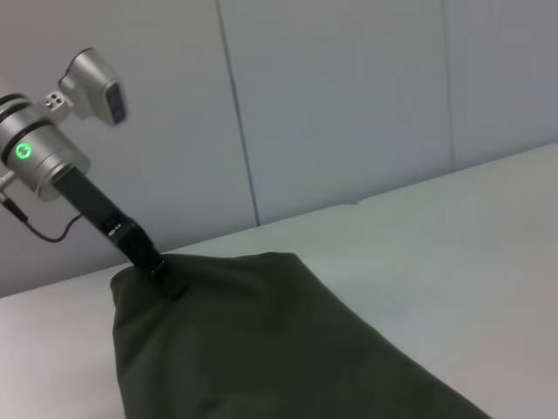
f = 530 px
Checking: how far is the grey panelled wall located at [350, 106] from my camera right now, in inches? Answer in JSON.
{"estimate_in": 34.0}

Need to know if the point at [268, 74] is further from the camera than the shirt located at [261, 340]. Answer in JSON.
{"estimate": true}

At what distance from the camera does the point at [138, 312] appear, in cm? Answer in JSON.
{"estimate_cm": 54.9}

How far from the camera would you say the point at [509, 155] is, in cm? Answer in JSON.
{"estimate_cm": 100.9}

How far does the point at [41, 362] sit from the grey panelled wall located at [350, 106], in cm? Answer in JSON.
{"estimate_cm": 58.1}

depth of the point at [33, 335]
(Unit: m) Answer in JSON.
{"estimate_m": 0.581}

